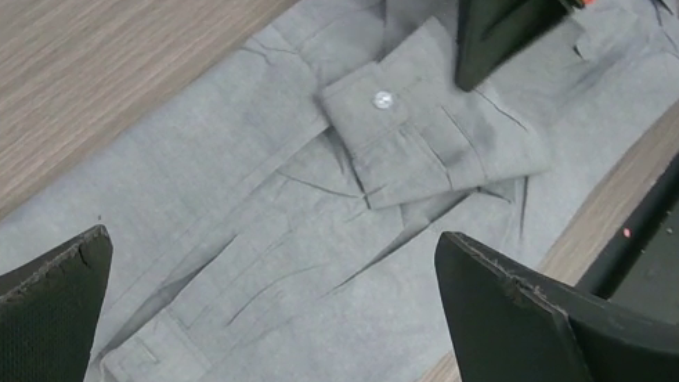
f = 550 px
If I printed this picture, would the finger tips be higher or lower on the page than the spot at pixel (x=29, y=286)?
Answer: In the picture, the finger tips appear higher than the spot at pixel (x=29, y=286).
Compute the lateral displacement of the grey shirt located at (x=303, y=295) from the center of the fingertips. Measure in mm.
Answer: Roughly 13 mm to the right.
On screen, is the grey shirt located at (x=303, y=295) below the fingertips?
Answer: Yes.
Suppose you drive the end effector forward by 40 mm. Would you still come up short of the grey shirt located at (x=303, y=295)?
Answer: Yes
